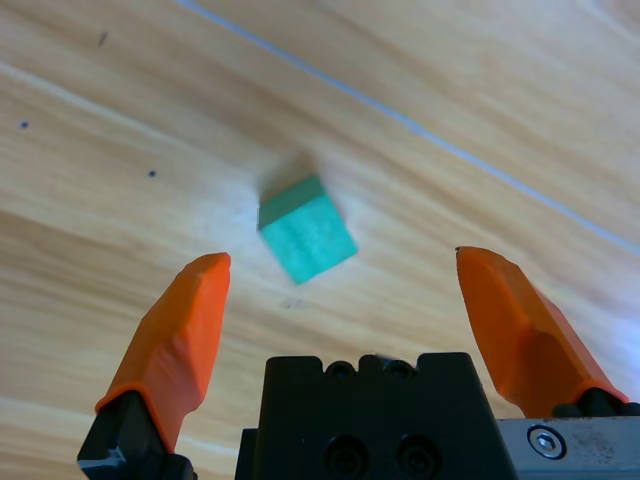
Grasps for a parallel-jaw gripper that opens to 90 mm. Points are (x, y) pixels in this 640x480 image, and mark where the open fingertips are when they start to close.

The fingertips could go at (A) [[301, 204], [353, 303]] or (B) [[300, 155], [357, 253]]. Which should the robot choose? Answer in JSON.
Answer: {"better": "B", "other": "finger_hits_object"}

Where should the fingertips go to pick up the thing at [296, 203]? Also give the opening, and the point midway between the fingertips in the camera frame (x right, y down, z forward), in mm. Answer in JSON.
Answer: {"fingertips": [[259, 246], [351, 196]], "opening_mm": 63, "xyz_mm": [-8, -13, 236]}

